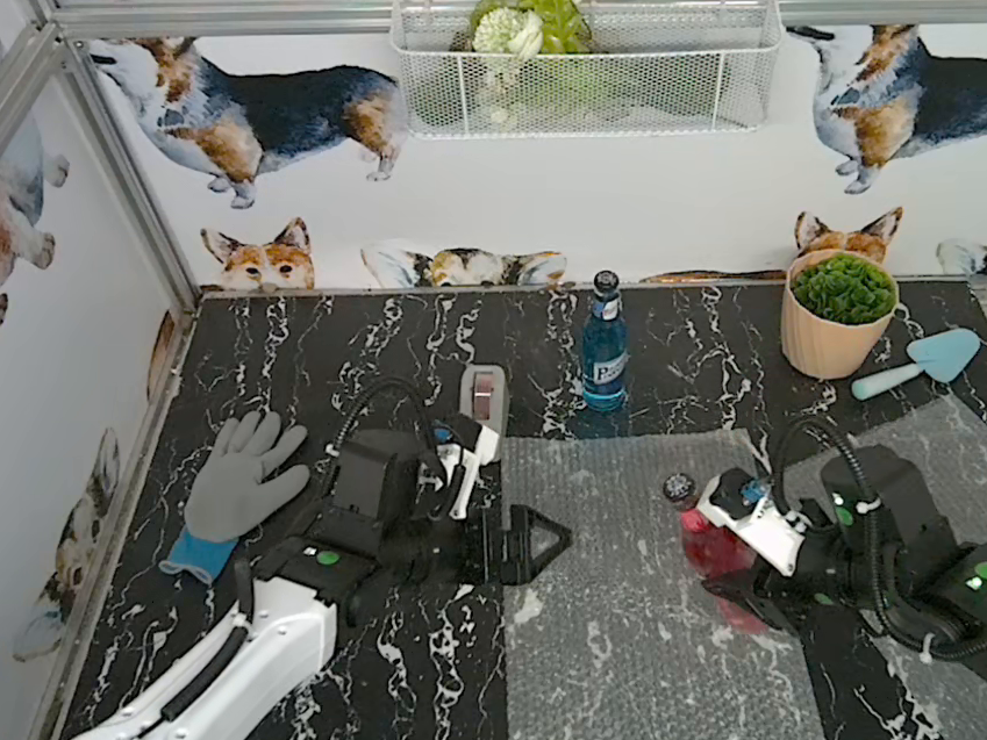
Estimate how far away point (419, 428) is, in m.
1.09
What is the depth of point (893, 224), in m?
1.22
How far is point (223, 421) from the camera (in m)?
1.10
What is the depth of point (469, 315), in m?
1.21
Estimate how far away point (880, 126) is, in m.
1.10
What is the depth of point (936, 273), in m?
1.29
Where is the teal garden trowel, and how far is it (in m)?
(945, 356), 1.157 m
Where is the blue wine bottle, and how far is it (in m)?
(606, 336), 1.008 m
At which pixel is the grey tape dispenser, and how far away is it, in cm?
(484, 393), 104.5 cm
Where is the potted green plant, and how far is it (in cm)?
(839, 306), 106.4 cm
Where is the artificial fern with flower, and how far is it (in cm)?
(530, 35), 82.8 cm
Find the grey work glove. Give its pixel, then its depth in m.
(247, 475), 1.031 m
